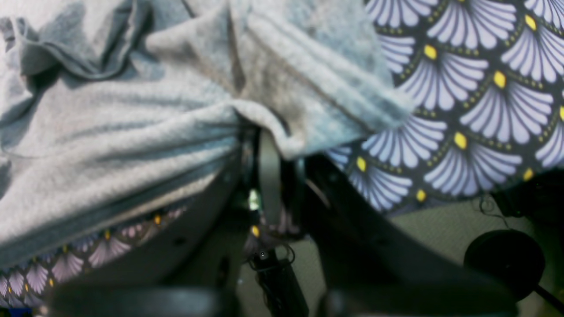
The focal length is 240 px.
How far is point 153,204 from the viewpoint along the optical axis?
0.118 m

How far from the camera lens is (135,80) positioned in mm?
119

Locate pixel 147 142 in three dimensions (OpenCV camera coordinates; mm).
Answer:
(-62, -8, 111)

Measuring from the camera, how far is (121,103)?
118 millimetres

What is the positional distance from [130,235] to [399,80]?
0.149 meters

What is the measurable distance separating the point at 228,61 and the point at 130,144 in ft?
0.197

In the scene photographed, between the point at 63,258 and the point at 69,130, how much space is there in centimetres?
7.4

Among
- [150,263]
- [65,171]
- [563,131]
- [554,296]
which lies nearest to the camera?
[150,263]

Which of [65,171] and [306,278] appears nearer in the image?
[65,171]

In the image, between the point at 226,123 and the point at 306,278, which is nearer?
the point at 226,123

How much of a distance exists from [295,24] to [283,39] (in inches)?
0.41

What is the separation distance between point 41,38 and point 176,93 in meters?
0.083

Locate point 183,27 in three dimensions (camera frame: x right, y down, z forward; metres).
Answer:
(-0.045, -0.059, 0.108)

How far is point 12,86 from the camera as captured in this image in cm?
13.3

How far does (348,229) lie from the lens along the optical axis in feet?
0.210

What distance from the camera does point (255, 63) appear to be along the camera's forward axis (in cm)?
10.2

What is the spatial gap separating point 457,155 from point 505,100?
0.028m

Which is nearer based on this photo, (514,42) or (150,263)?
(150,263)

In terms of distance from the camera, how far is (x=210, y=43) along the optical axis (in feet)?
0.351

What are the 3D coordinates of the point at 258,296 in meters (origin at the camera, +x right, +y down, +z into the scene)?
(-0.084, 0.472, 0.827)

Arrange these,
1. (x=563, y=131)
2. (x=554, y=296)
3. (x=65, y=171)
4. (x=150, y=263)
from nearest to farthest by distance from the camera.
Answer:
(x=150, y=263) < (x=563, y=131) < (x=65, y=171) < (x=554, y=296)

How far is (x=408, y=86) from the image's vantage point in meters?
0.105

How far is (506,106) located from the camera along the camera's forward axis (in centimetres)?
9.4
